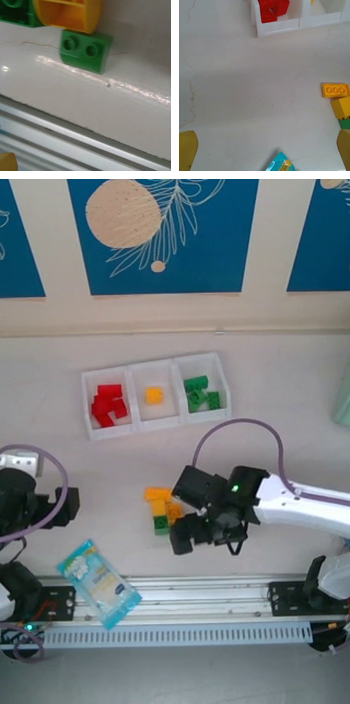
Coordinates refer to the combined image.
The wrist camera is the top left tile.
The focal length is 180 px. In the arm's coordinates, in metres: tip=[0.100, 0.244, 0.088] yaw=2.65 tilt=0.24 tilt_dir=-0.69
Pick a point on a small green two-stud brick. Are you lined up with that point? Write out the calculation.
Small green two-stud brick: pixel (86, 50)
Spot straight below the gripper: (116, 102)
Offset right in the image ≈ -0.018 m
Offset up in the image ≈ 0.051 m
Image right, in the arm's axes = (cos(yaw), sin(yaw)) = (cos(2.65), sin(2.65)) = (-0.882, 0.472)
Image up, in the arm's axes = (-sin(yaw), cos(yaw)) = (-0.472, -0.882)
Move = offset right * image right + offset up * image up = -0.018 * (-0.882, 0.472) + 0.051 * (-0.472, -0.882) = (-0.008, -0.053) m
New position = tip + move = (0.100, 0.244) + (-0.008, -0.053) = (0.092, 0.191) m
Distance to move = sqrt((-0.008)^2 + (-0.053)^2) = 0.054 m
Lined up (within 0.02 m)? 0.054 >= 0.02, so no
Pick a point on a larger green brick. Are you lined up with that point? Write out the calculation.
Larger green brick: pixel (10, 7)
Spot straight below the gripper: (116, 102)
Offset right in the image ≈ -0.065 m
Offset up in the image ≈ 0.077 m
Image right, in the arm's axes = (cos(yaw), sin(yaw)) = (cos(2.65), sin(2.65)) = (-0.882, 0.472)
Image up, in the arm's axes = (-sin(yaw), cos(yaw)) = (-0.472, -0.882)
Move = offset right * image right + offset up * image up = -0.065 * (-0.882, 0.472) + 0.077 * (-0.472, -0.882) = (0.021, -0.099) m
New position = tip + move = (0.100, 0.244) + (0.021, -0.099) = (0.121, 0.145) m
Distance to move = sqrt(0.021^2 + (-0.099)^2) = 0.101 m
Lined up (within 0.02 m)? 0.101 >= 0.02, so no
